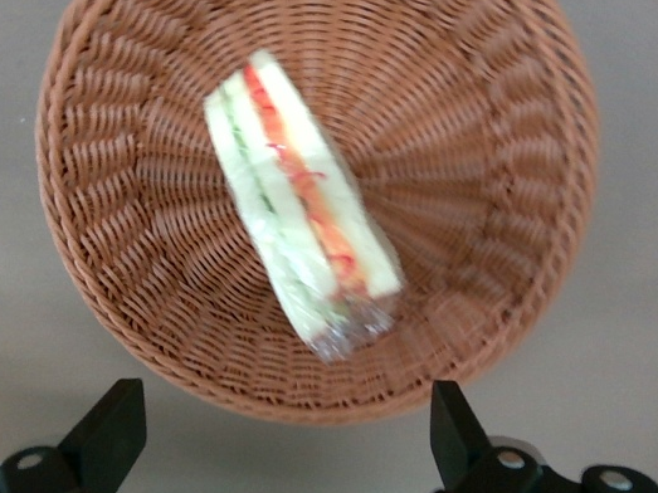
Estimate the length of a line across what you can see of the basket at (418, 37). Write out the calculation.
Actual span: about 28.9 cm
Edge pixels: (39, 173), (594, 173)
Span in the image = 594 - 39 = 555 px
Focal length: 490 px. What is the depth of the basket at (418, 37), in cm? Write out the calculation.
Depth = focal length * actual span / span in the image = 490 * 28.9 / 555 = 25.5 cm
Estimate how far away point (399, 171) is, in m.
0.29
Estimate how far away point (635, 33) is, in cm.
28.0
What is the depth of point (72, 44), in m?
0.23
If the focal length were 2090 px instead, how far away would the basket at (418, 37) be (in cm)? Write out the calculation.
Depth = focal length * actual span / span in the image = 2090 * 28.9 / 555 = 108.8 cm
